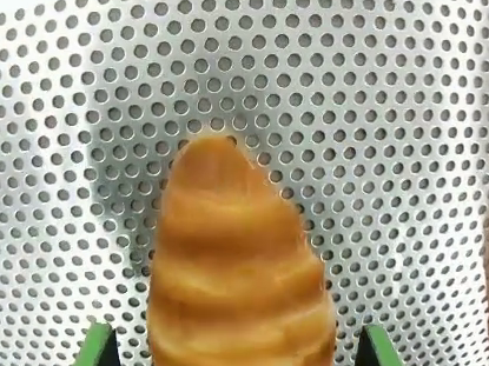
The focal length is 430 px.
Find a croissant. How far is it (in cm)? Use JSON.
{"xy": [242, 312], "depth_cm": 12.7}
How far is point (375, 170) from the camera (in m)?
0.160
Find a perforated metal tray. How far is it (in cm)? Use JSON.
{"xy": [404, 70], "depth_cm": 14.4}
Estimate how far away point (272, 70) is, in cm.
14.1
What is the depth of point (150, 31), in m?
0.135
